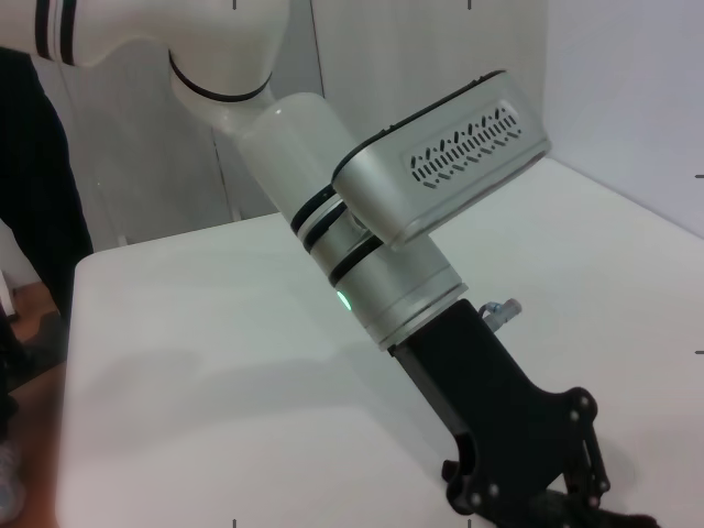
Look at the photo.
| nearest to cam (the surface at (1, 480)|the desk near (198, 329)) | The desk near (198, 329) |
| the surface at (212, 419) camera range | 49.1 cm |
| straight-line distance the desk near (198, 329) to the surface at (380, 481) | 24.2 cm |
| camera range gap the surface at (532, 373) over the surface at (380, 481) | 8.0 cm |
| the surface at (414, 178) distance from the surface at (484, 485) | 15.2 cm |
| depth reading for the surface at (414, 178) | 29.3 cm |
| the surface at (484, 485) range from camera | 32.3 cm |
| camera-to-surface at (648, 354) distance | 51.8 cm |
